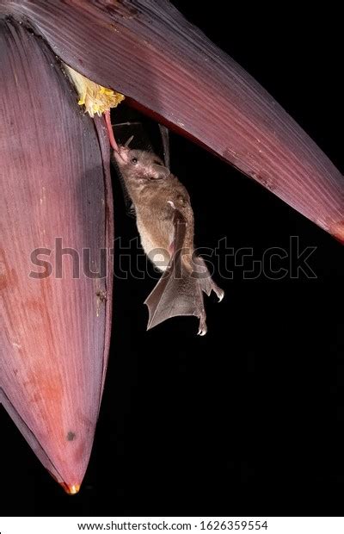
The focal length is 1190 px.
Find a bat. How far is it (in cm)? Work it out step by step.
Pixel: (167, 237)
Endpoints: (129, 140), (198, 333)
Size in pixels = √((198 - 129)² + (333 - 140)²) = 205 px
Physical size ≈ 8.3 cm
Distance from the camera = focal length · physical size / size in pixels = 1190 · 8.3 / 205 = 48.2 cm
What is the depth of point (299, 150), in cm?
40.0
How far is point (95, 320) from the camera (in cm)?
40.6
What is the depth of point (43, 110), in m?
0.394
